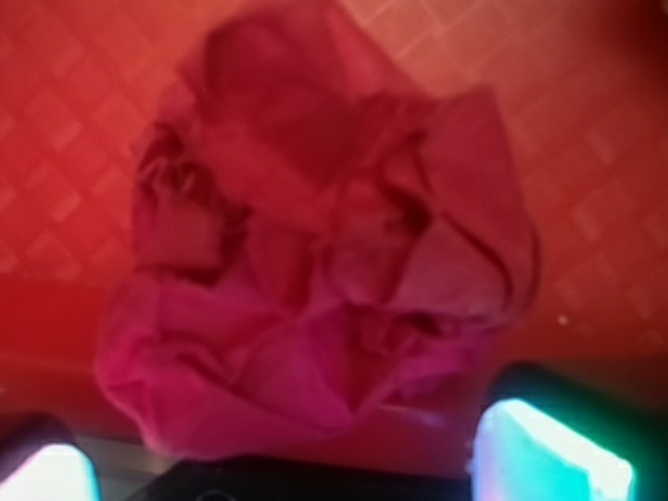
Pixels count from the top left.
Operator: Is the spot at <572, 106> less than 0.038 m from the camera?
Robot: No
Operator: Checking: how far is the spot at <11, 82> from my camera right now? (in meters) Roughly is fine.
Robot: 0.09 m
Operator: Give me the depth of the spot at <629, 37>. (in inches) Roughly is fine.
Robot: 4 in
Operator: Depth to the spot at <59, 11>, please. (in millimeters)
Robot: 85 mm
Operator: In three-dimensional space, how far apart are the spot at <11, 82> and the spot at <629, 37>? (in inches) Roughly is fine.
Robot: 4 in
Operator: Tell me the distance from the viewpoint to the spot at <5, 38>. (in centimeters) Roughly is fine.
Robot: 9 cm
